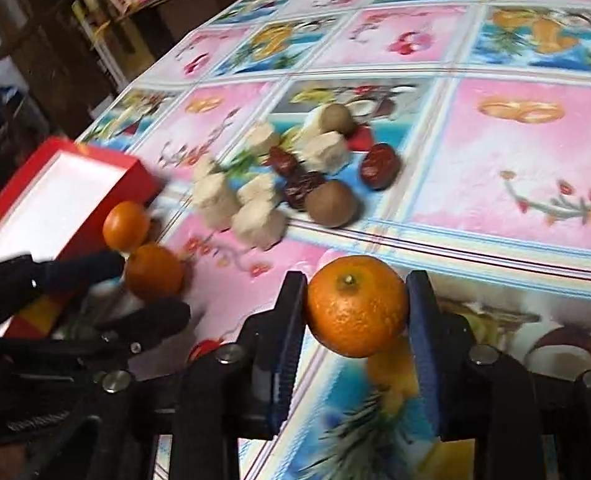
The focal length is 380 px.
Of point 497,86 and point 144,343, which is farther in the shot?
point 497,86

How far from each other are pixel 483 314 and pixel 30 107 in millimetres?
4299

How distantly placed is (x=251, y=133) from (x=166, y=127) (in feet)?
0.489

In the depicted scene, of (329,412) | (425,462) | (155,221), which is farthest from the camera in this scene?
(155,221)

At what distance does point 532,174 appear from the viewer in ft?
0.544

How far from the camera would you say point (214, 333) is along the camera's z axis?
0.189 m

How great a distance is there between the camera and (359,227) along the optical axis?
19.3cm

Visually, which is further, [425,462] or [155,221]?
[155,221]

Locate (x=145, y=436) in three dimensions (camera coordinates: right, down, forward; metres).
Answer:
(-0.032, 0.041, 0.068)

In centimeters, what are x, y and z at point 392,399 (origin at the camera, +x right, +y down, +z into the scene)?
(3.5, 6.3, 13.6)

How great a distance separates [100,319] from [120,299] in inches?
0.82

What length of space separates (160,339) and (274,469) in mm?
77

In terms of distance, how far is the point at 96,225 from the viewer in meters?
0.248

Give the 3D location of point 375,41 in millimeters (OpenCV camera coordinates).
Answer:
(69, -181, 311)

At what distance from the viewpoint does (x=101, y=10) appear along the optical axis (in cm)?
183.0

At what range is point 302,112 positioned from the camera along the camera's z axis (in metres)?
0.279

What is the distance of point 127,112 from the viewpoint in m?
0.434

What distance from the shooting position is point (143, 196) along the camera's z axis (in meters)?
0.279

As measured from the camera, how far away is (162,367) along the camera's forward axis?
187 millimetres

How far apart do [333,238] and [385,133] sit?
8.2cm

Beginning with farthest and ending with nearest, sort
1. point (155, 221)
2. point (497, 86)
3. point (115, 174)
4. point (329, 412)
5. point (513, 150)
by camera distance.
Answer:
point (115, 174) → point (155, 221) → point (497, 86) → point (513, 150) → point (329, 412)

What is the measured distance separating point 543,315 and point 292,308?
0.102m
